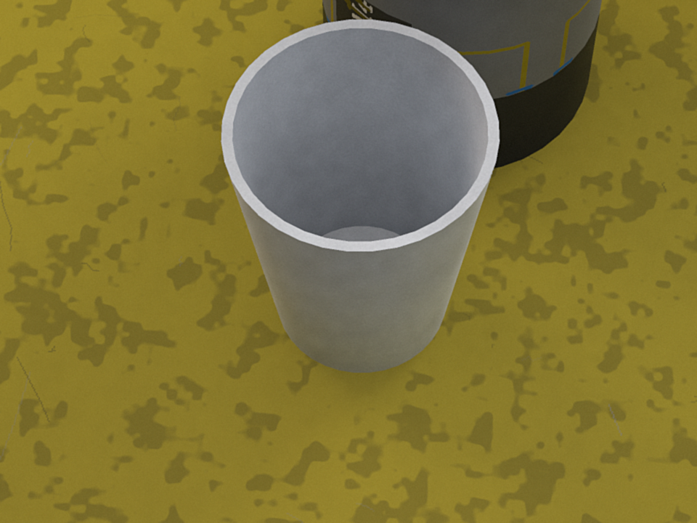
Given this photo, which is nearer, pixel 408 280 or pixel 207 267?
pixel 408 280

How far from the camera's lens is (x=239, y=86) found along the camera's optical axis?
21.32 inches

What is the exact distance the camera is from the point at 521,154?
2.084ft

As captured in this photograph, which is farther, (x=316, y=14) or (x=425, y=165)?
(x=316, y=14)

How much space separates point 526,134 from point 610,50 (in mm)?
55

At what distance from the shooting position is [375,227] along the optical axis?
621 mm

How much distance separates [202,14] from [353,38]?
0.126m

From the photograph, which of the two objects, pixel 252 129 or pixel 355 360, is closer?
pixel 252 129

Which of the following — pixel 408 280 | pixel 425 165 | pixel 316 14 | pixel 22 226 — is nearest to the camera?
pixel 408 280

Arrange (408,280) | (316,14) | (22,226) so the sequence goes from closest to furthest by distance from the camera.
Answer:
(408,280)
(22,226)
(316,14)

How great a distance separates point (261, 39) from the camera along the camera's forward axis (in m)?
0.663

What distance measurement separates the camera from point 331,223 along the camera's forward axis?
24.31 inches

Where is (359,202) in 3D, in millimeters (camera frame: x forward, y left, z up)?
(612, -3, 18)

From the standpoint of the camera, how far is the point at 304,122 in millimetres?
575

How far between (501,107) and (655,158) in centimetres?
6.2

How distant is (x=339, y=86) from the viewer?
1.868ft

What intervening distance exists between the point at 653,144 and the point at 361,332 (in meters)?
0.132

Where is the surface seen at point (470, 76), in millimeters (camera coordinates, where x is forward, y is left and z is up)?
(542, -33, 51)

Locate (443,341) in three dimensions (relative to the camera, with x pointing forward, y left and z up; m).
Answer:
(0.606, -0.029, -0.024)

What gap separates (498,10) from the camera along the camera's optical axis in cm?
56.3

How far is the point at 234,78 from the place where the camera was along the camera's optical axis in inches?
25.80

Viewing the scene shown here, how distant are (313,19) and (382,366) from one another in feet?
0.441

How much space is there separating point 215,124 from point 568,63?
0.389 ft
